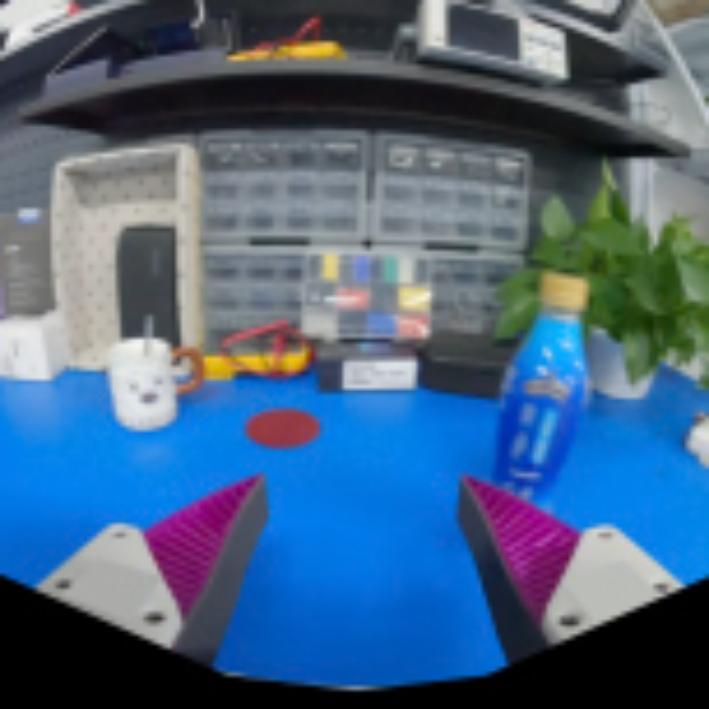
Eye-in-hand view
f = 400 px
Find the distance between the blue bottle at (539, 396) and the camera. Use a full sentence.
The range from the camera to the blue bottle at (539, 396) is 0.234 m.
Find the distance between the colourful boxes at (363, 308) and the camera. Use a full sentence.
The range from the camera to the colourful boxes at (363, 308) is 0.615 m.
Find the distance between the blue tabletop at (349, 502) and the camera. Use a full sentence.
The range from the camera to the blue tabletop at (349, 502) is 0.361 m.
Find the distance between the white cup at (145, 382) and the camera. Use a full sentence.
The range from the camera to the white cup at (145, 382) is 0.415 m.
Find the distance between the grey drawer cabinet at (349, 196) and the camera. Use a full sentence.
The range from the camera to the grey drawer cabinet at (349, 196) is 0.615 m.
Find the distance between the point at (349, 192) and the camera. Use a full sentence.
The range from the camera to the point at (349, 192) is 0.612 m.
